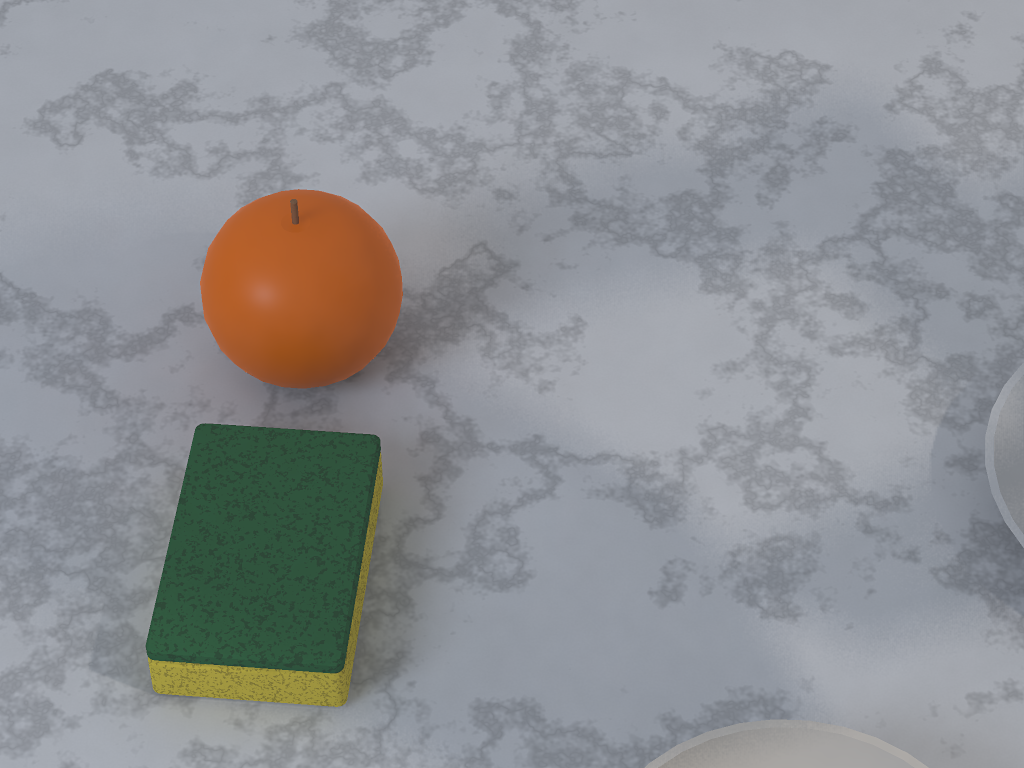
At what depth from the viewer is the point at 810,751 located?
2.860ft

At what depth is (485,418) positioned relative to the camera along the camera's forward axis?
1006mm

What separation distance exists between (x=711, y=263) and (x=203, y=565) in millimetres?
244

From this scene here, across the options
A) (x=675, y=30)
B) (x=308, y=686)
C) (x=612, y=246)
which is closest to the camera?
(x=308, y=686)

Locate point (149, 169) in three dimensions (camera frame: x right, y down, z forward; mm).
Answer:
(-142, -84, 1096)

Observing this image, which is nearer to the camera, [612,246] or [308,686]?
[308,686]

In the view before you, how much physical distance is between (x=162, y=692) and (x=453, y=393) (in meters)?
0.165

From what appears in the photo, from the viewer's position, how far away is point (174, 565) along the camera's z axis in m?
0.929

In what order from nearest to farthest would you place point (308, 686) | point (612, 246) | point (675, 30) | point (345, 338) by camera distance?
point (308, 686) → point (345, 338) → point (612, 246) → point (675, 30)

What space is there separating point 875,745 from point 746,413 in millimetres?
177

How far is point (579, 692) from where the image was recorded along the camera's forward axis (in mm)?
924

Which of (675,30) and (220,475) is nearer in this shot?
(220,475)

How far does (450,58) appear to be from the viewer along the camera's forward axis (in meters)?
1.139

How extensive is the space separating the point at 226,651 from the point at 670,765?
0.151 meters

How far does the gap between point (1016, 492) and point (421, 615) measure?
208 millimetres

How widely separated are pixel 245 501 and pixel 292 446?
0.029 meters

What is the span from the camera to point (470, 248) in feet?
3.494

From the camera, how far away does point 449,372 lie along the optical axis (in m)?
1.022

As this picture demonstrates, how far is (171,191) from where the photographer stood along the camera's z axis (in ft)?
3.568

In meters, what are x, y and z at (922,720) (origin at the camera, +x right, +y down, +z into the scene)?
(0.135, 0.110, 0.916)

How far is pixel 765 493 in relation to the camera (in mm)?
982

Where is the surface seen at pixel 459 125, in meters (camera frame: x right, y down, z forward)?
(-0.021, -0.103, 1.112)

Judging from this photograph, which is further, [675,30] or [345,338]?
[675,30]
